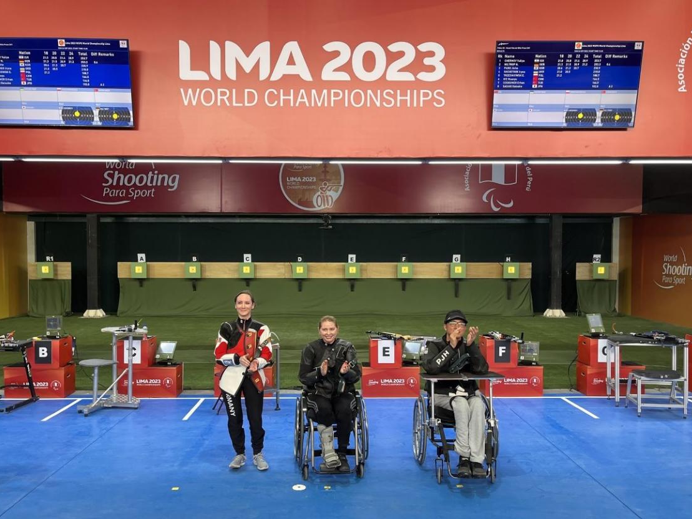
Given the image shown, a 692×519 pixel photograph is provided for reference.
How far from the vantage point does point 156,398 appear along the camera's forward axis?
681cm

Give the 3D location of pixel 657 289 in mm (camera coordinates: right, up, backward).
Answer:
(8414, -818, -14753)

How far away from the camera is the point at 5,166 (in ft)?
30.1

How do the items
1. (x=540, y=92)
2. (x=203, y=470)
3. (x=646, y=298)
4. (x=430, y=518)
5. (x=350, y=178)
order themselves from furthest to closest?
(x=646, y=298) > (x=350, y=178) > (x=540, y=92) > (x=203, y=470) > (x=430, y=518)

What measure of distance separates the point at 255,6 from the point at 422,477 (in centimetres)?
489

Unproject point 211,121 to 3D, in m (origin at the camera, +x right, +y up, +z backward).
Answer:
(-1.44, 1.48, -5.81)

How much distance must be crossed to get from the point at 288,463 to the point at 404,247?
11708 mm

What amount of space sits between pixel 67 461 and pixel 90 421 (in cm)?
119

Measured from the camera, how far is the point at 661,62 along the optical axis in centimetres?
584

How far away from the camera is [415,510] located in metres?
3.79

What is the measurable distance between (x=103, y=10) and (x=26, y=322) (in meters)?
11.0

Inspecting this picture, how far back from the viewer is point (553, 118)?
575 centimetres

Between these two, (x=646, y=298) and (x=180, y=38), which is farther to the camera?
(x=646, y=298)

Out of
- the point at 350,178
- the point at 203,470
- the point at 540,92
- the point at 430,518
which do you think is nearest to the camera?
the point at 430,518

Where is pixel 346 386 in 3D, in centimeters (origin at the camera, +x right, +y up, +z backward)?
(0, -103, -441)

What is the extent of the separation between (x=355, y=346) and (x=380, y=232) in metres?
6.27

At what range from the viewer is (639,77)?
5641 mm

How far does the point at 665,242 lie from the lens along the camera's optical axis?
14355mm

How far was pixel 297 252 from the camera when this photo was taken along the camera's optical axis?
15.9m

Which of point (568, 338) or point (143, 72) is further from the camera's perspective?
point (568, 338)

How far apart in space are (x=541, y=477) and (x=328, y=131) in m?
3.88

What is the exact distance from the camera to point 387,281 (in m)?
15.9

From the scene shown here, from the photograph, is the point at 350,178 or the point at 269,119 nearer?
the point at 269,119
